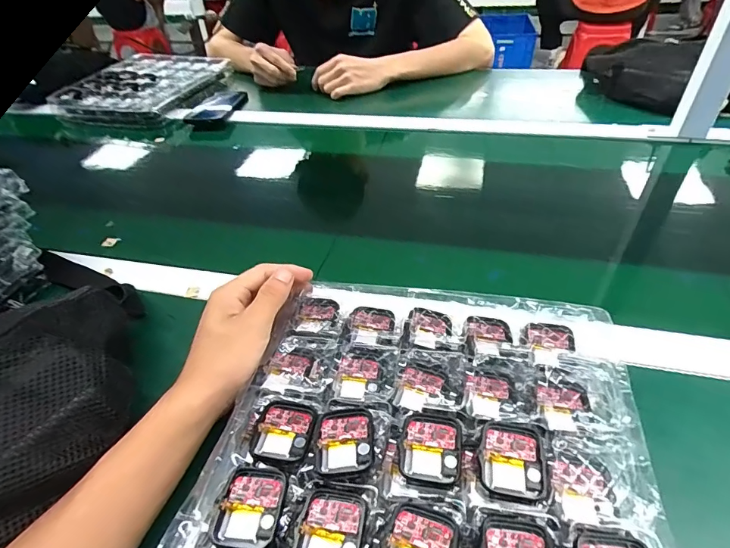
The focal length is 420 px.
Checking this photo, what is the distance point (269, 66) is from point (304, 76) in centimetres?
7.5

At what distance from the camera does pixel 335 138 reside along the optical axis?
111.1 cm

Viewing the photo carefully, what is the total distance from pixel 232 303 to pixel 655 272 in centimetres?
76.4

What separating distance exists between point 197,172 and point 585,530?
3.299ft

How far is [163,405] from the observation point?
0.988 ft

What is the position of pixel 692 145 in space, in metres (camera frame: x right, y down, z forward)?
(0.490, -0.192, 0.636)

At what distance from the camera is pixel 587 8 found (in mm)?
2243

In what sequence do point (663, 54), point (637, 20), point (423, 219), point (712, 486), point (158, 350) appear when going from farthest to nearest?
1. point (637, 20)
2. point (423, 219)
3. point (663, 54)
4. point (158, 350)
5. point (712, 486)

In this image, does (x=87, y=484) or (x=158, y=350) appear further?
(x=158, y=350)

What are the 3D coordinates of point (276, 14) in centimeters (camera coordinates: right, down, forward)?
(-21.6, -63.8, 104.2)

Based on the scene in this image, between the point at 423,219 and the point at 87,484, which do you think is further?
the point at 423,219

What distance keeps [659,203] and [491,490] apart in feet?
2.188

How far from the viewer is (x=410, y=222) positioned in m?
1.356

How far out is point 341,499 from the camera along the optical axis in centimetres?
25.2

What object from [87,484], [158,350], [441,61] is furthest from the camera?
[441,61]

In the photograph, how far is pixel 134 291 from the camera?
1.427 feet

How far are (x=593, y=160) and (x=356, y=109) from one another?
18.42 inches

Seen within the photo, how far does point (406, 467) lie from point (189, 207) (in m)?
0.961

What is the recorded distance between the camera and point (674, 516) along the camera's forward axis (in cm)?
28.0

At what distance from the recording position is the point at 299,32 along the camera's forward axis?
1.060 meters

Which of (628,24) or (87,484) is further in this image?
(628,24)

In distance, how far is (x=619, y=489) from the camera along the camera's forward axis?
9.79 inches

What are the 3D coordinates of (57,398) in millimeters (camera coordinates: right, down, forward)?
(-213, 86, 294)
